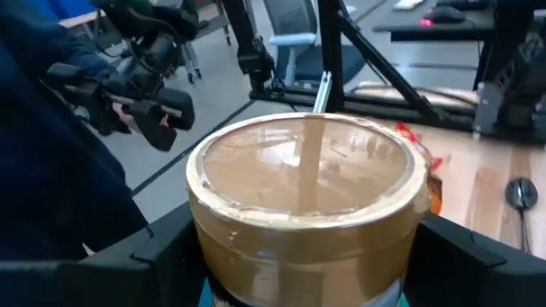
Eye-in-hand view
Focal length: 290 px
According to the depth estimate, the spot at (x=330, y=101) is 722 mm from the camera.
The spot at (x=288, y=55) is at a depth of 1646 mm.
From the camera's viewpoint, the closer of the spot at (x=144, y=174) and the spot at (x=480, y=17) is the spot at (x=480, y=17).
